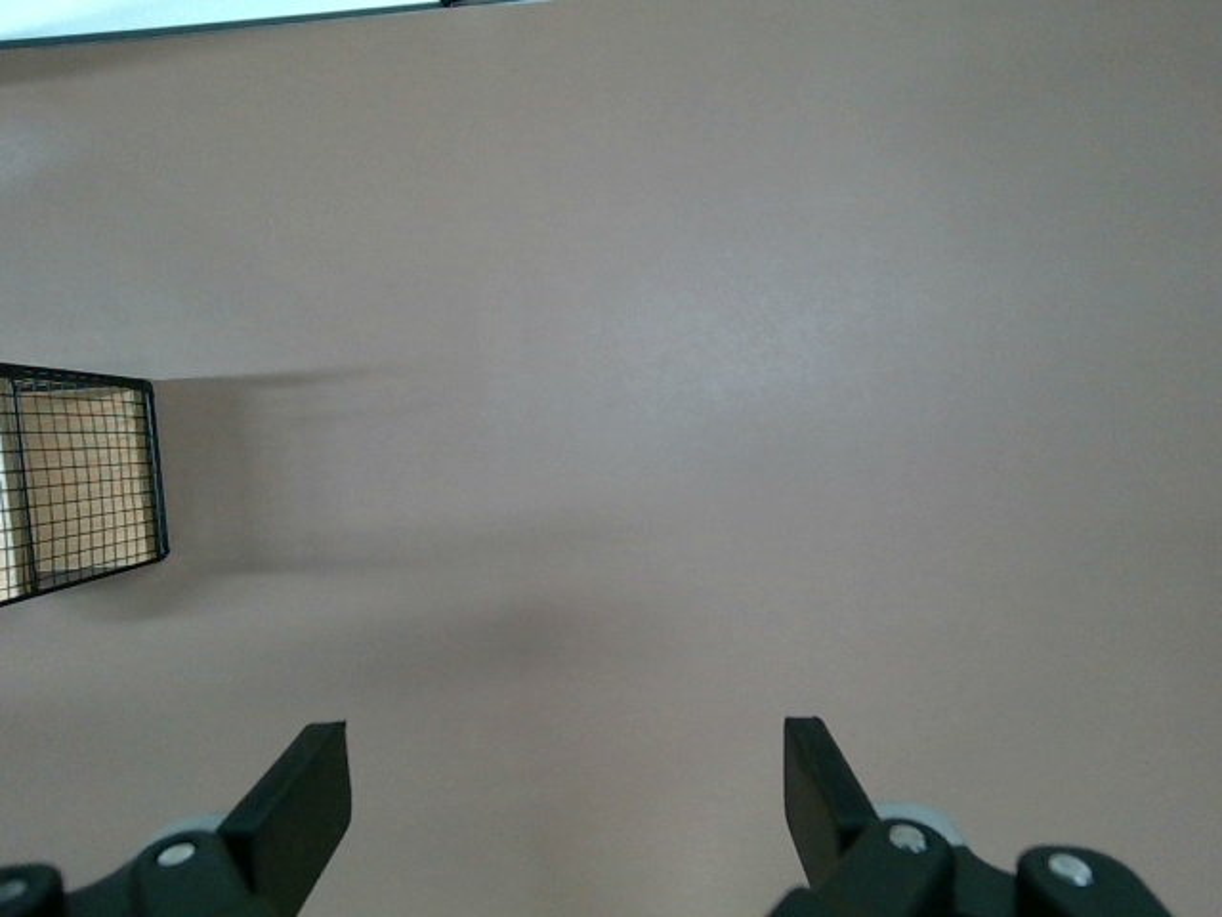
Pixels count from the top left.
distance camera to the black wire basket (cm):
57
